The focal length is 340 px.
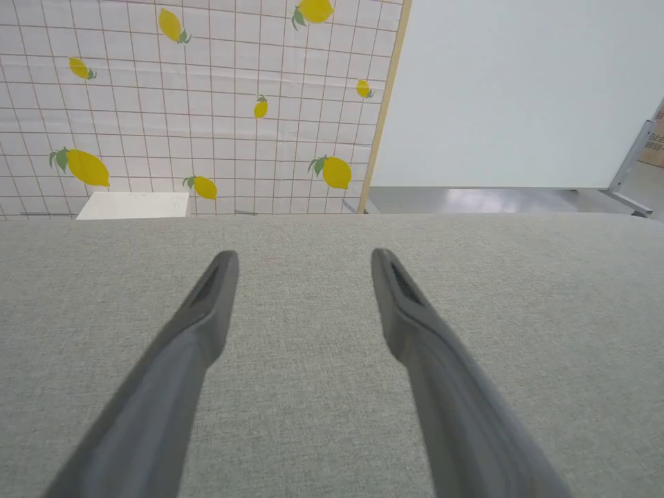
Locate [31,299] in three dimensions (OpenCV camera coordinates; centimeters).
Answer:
(-21.3, 3.6, 21.5)

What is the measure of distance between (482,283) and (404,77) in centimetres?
84.7

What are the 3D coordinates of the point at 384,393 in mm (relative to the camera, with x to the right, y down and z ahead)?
(30, 85, 206)

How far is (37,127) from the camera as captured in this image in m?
0.630

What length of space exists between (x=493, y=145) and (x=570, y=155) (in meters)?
0.357

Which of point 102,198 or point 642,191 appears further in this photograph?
point 642,191

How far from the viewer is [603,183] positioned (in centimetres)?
147.2

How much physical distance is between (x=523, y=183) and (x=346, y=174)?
807mm

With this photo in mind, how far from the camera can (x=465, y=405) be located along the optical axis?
76mm

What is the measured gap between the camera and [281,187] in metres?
0.878

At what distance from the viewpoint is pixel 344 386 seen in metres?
0.205

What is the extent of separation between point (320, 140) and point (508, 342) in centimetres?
68.5

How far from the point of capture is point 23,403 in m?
0.160

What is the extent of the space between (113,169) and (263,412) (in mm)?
770

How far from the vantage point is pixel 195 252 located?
0.287m

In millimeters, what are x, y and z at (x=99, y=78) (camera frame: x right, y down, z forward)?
(-469, -346, 616)

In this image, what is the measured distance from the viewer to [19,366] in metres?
0.175

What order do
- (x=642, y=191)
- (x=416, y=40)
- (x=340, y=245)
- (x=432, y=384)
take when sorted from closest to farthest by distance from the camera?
(x=432, y=384) < (x=340, y=245) < (x=416, y=40) < (x=642, y=191)

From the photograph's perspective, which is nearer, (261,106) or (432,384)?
(432,384)

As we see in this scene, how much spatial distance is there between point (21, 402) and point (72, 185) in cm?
75.4

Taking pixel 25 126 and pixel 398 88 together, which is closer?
pixel 25 126

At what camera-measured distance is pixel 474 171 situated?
4.107ft

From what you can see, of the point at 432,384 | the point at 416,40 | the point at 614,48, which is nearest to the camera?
the point at 432,384
